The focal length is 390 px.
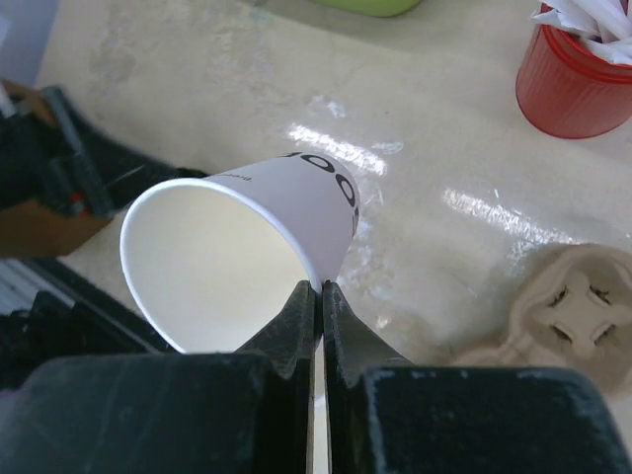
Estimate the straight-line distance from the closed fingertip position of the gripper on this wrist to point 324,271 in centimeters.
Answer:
1.2

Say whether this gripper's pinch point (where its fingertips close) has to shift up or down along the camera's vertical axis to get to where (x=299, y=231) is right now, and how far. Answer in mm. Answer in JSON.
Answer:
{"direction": "up", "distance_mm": 22}

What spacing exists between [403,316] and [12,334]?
17.92 inches

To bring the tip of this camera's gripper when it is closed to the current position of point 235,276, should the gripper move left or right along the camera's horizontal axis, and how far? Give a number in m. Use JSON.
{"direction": "left", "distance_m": 0.043}

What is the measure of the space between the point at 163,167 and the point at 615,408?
0.46 m

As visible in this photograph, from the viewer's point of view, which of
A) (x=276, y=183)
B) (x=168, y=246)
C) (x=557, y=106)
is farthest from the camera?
(x=557, y=106)

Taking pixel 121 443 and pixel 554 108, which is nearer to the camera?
pixel 121 443

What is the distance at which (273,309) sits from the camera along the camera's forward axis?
0.638 feet

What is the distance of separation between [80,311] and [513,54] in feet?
2.08

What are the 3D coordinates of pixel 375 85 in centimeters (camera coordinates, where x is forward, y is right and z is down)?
(41.6, 5.6, -16.9)

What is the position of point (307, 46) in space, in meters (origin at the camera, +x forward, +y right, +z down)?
(0.442, -0.019, -0.225)

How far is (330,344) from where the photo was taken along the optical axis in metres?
0.09

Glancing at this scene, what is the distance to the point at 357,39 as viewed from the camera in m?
0.42

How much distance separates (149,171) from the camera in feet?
1.11

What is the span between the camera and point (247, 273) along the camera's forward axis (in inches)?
7.82

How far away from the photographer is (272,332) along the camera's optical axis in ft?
0.30

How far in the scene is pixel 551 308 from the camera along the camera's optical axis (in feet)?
1.09

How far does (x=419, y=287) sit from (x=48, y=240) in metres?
0.47

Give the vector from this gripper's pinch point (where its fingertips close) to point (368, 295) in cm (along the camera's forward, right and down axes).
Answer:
(27.1, 5.0, 3.9)

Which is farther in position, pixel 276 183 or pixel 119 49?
pixel 119 49

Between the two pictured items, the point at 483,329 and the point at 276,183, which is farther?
the point at 483,329

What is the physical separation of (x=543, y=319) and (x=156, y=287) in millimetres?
315

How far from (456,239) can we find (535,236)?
0.07 meters

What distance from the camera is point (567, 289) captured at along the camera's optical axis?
0.33 meters

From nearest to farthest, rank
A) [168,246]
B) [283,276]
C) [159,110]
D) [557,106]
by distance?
[168,246] → [283,276] → [557,106] → [159,110]

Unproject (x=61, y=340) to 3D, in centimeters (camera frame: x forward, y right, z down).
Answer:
(51.2, -34.9, 12.9)

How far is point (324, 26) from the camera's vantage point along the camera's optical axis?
435 mm
